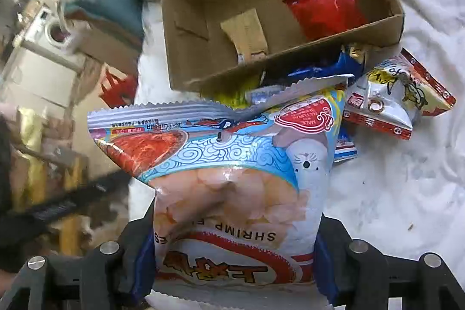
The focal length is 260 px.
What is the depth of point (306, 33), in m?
0.302
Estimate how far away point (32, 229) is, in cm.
13.6
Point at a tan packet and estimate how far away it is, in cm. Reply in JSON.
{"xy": [246, 36], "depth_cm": 36.0}
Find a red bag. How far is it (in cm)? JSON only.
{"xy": [327, 8], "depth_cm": 26.6}
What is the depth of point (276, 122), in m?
0.108
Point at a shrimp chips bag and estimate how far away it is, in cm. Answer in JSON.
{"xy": [231, 182], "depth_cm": 8.5}
